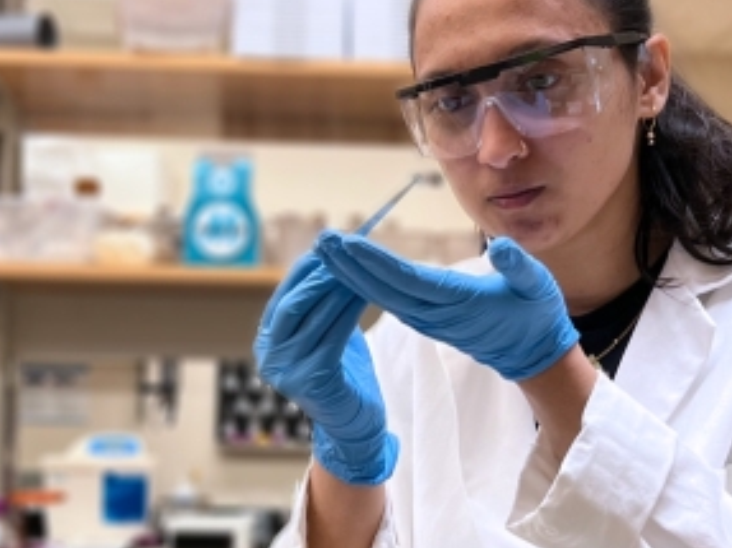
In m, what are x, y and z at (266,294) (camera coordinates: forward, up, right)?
(2.77, -0.04, -0.19)

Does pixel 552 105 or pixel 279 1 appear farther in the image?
pixel 279 1

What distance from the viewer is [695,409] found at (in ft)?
3.06

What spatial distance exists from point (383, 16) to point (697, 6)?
2.41 metres

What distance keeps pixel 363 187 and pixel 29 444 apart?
1.52 metres

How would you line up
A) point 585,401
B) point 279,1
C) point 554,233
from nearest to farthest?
1. point 585,401
2. point 554,233
3. point 279,1

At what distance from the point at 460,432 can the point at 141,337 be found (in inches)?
74.1

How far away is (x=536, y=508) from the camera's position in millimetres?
769

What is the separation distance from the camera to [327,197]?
5292 millimetres

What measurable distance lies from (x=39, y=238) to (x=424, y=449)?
1.72 meters

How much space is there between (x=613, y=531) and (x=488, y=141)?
0.89ft

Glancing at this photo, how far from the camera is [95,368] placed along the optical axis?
4.90 m

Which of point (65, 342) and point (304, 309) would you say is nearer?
point (304, 309)

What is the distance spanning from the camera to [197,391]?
16.7 feet

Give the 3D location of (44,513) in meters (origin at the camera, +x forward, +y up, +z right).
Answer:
(2.94, -0.49, -0.66)

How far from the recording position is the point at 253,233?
8.73 feet

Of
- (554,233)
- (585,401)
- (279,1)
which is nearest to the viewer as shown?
(585,401)

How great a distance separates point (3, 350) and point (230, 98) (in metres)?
0.65

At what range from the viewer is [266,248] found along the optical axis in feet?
9.00

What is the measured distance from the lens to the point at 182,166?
17.6 feet

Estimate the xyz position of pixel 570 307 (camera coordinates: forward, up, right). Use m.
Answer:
(1.03, -0.02, 0.15)

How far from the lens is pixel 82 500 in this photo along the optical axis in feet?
9.53
